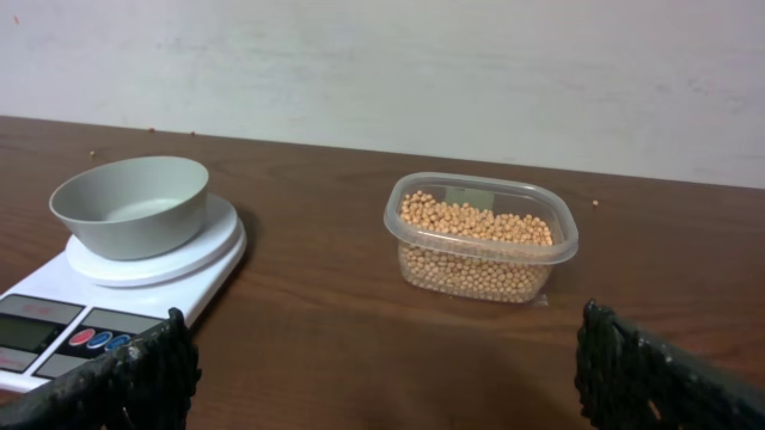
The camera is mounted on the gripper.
Right or left: which way to slide the gripper toward the bowl at (128, 204)?
Left.
Gripper needs to go left or right to reach the white scale at (91, 299)?
Left.
Please estimate how far the bowl at (128, 204) lies ahead of the gripper tips along its pointing axis.
Approx. 26.6 centimeters.
what is distance of the white scale at (91, 299) to the camera
Approx. 29.6 centimeters.
